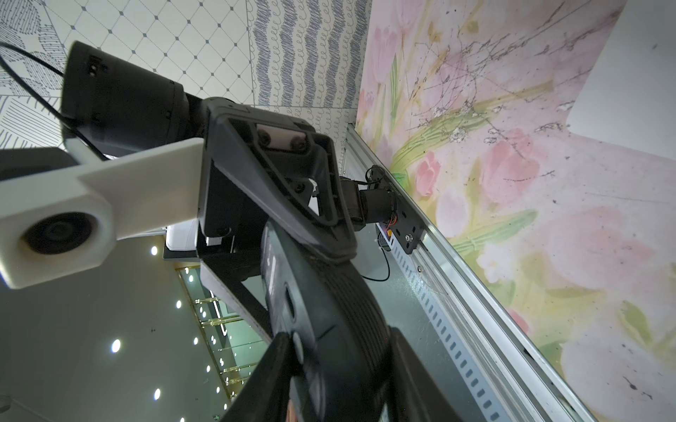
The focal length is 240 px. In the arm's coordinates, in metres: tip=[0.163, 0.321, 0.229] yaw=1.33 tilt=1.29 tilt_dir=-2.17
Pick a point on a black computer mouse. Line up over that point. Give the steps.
Black computer mouse: pixel (329, 310)
Spot straight below the gripper: (650, 277)
Gap right in the image ~ 0.015 m, after correcting for the viewing angle (in raw pixels, the point is left of the landing spot)
Gap up in the image ~ 0.021 m, after correcting for the viewing angle (in raw pixels, the point is below the landing spot)
Image right, in the arm's axes = (cos(yaw), sin(yaw)) = (cos(1.33), sin(1.33)) = (0.238, 0.971)
Image up, in the arm's axes = (-sin(yaw), cos(yaw)) = (-0.971, 0.238)
Move = gap right * image right + gap up * image up = 0.015 * (0.238, 0.971) + 0.021 * (-0.971, 0.238) = (-0.017, 0.020) m
Goal = tip + move = (0.163, 0.321) + (-0.017, 0.020) = (0.146, 0.341) m
Length of the move = sqrt((-0.017)**2 + 0.020**2) = 0.026 m
Lined up already (within 0.02 m)? 0.026 >= 0.02, so no
